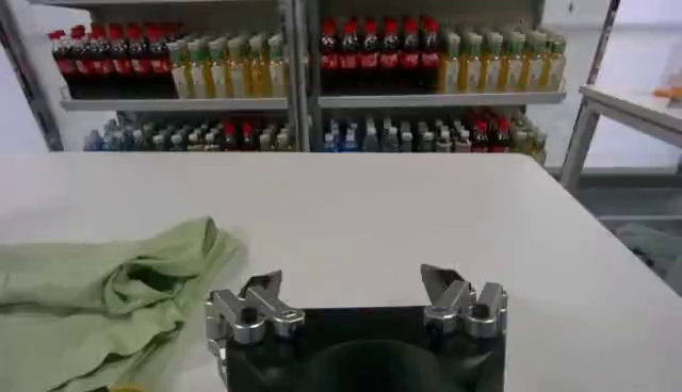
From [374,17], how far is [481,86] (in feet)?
1.70

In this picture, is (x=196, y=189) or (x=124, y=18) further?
(x=124, y=18)

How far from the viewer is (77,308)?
31.8 centimetres

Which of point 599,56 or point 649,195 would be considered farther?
point 649,195

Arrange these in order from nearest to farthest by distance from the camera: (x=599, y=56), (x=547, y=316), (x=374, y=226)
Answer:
(x=547, y=316)
(x=374, y=226)
(x=599, y=56)

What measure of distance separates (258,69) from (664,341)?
1.29m

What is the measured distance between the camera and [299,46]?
1133 millimetres

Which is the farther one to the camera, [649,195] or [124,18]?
[649,195]

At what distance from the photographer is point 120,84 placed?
132.2cm

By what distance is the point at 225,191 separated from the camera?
51.9cm

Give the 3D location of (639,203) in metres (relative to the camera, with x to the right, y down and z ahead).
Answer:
(1.637, 0.005, 1.940)

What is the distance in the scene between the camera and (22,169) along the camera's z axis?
23.44 inches

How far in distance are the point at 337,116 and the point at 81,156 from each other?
3.338 feet

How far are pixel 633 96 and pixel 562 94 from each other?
28.5 centimetres

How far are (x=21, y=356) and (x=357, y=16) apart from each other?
146.7 centimetres

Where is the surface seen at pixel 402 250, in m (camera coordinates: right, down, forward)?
(0.063, 0.053, 0.391)

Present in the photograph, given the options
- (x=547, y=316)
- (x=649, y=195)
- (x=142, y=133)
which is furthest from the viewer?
(x=649, y=195)

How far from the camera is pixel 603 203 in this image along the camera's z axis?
194.3 centimetres

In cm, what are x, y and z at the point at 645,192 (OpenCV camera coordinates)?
(175.2, -6.3, 203.9)

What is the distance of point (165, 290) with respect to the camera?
335 mm

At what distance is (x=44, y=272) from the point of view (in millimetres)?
358

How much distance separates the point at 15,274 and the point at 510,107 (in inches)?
63.87

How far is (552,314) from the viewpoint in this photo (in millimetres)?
308
